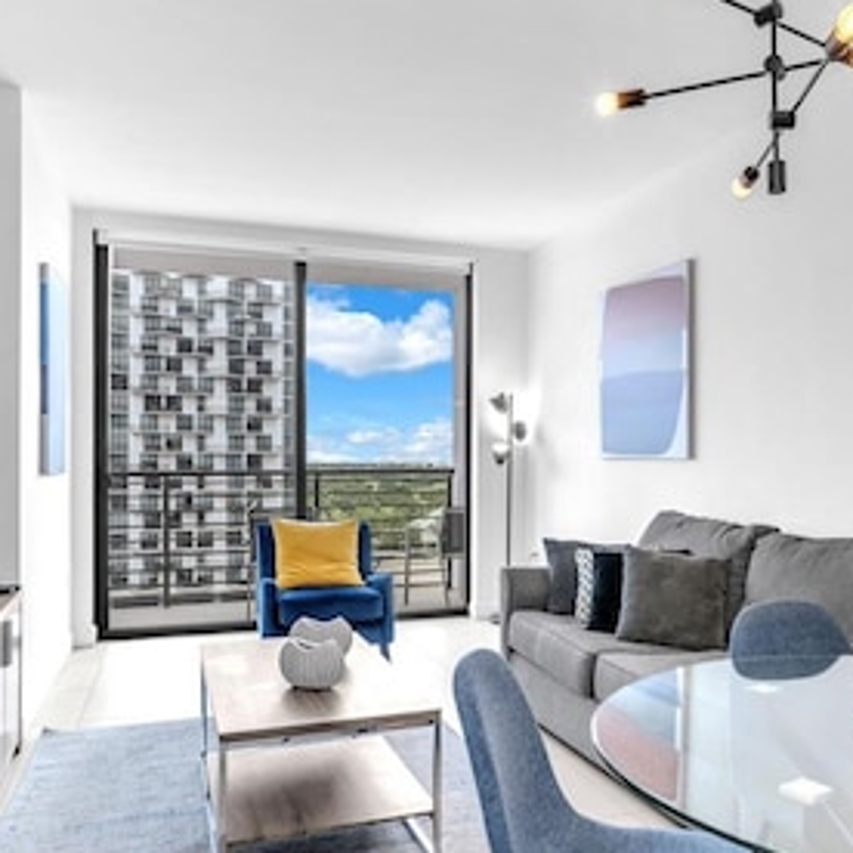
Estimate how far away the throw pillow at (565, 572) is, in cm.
426.6
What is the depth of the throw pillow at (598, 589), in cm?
385.0
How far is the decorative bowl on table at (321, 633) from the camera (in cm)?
296.1
